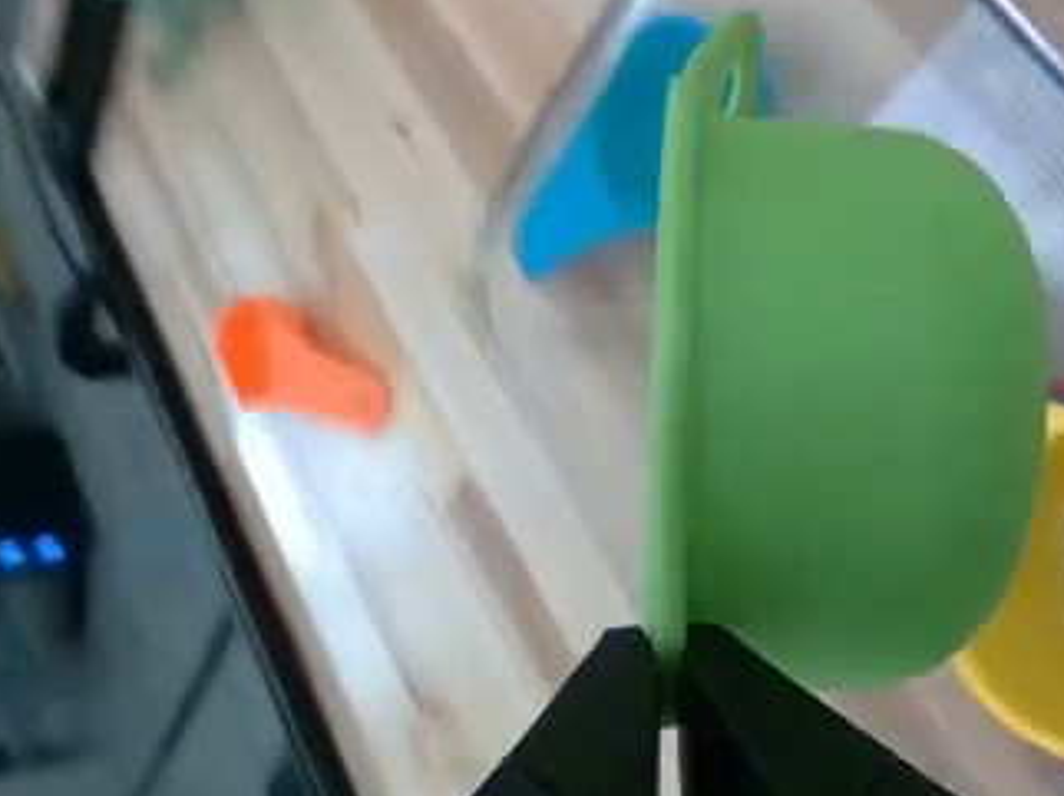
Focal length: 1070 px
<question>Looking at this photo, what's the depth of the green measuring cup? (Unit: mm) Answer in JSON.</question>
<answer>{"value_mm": 103}</answer>
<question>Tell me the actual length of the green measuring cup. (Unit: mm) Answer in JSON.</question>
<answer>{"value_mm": 60}</answer>
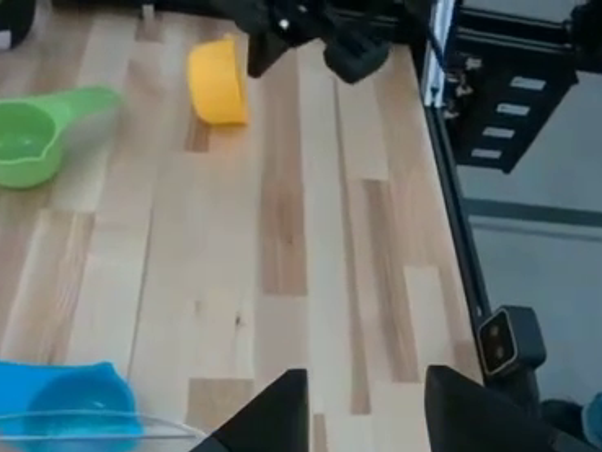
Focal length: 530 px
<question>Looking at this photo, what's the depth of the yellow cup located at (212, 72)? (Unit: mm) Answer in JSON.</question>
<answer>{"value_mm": 471}</answer>
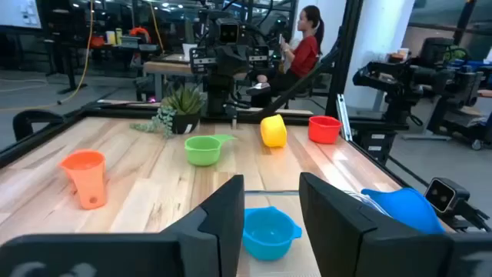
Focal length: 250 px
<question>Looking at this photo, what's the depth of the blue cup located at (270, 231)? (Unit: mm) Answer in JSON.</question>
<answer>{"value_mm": 322}</answer>
